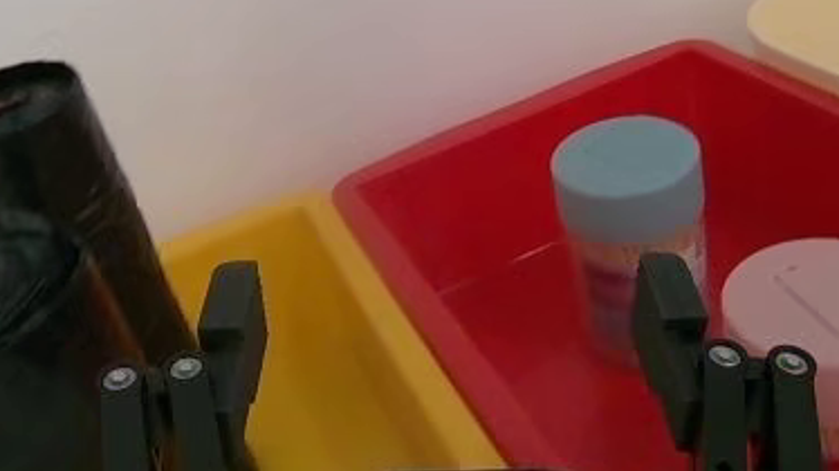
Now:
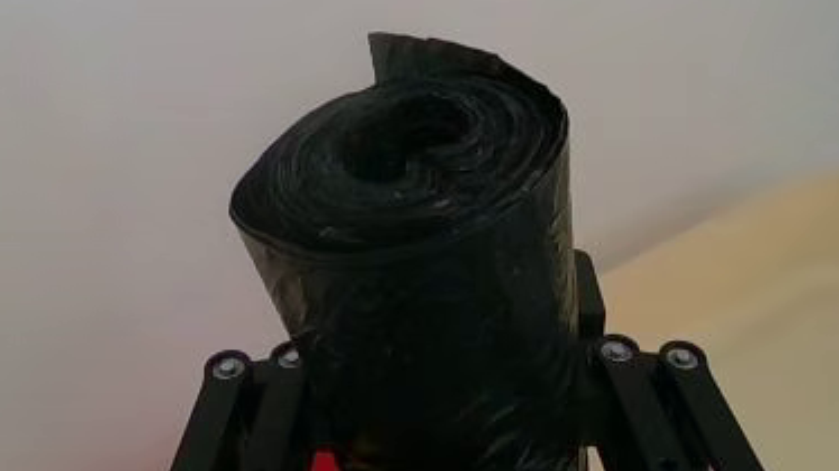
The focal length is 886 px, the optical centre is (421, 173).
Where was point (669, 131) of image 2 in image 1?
out of view
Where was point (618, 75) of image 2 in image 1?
out of view
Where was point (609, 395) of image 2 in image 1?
on the gripper
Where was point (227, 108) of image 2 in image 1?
out of view
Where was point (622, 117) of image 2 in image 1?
out of view
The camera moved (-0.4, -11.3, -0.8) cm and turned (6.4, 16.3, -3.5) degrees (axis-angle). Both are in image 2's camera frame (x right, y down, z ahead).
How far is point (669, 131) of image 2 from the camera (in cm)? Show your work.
Same point in image 1: out of view, so can't triangulate
Depth ≈ 54.1 cm
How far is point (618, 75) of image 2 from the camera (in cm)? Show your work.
Same point in image 1: out of view, so can't triangulate
Depth ≈ 49.1 cm
